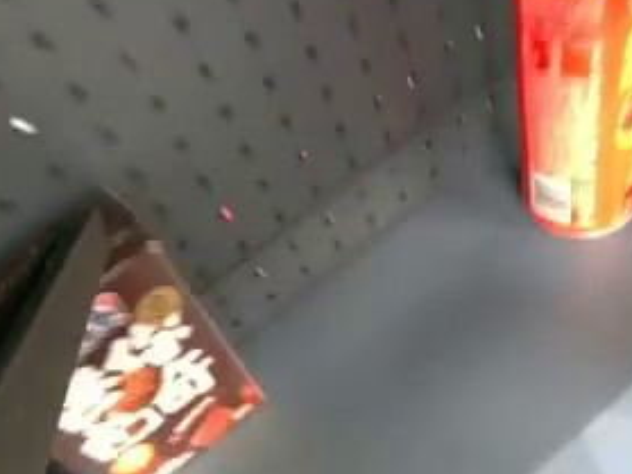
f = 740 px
Query: From where this photo was taken, how far away is the surface at column 134, row 386?
Result: 0.328 m or so.
Query: Depth of the surface at column 64, row 166 from the viewer?
Result: 0.307 m, roughly.
Query: Which one is more in the foreground, the surface at column 263, row 114 or the surface at column 48, row 130?
Result: That's the surface at column 48, row 130.
Query: Seen from the camera, which is farther off, the surface at column 161, row 332 or the surface at column 211, row 452?
Result: The surface at column 211, row 452 lies farther out.
Query: Estimate the distance between the camera and the surface at column 238, row 398.
Result: 0.383 m.
Query: In three-dimensional space, how far apart are the surface at column 161, row 332 and the surface at column 238, row 398?
Result: I get 0.081 m.
